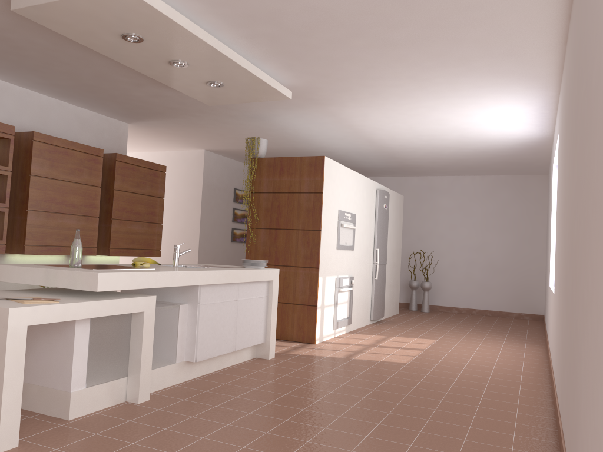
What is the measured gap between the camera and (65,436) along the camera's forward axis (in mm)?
2571

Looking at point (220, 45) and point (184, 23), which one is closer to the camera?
point (184, 23)

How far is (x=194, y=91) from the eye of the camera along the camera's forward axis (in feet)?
15.5

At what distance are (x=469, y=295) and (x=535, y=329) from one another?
1.76 m

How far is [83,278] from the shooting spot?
282 centimetres

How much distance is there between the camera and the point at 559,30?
342 cm

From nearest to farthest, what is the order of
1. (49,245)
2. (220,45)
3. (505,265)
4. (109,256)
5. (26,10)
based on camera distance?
(26,10)
(220,45)
(49,245)
(109,256)
(505,265)

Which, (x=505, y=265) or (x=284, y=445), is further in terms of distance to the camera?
(x=505, y=265)

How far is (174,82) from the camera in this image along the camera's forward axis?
449 cm

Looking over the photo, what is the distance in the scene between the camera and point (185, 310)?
3.71 metres

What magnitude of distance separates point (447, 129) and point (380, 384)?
3432 mm

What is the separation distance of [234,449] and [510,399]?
216cm

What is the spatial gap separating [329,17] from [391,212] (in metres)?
5.11

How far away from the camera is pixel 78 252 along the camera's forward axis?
3.15 meters

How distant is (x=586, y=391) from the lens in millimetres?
1607

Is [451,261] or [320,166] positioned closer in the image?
[320,166]

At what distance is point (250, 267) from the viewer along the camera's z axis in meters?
4.56

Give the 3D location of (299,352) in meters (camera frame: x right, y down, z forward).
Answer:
(-0.02, 1.21, 4.98)

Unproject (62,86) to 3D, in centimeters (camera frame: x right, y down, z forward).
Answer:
(-241, -140, 526)

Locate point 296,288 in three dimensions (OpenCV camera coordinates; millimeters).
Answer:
(-54, 667, 5608)

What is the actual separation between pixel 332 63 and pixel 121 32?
1.63 m

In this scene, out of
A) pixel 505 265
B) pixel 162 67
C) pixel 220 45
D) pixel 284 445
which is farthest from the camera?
pixel 505 265

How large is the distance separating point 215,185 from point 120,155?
2577 millimetres
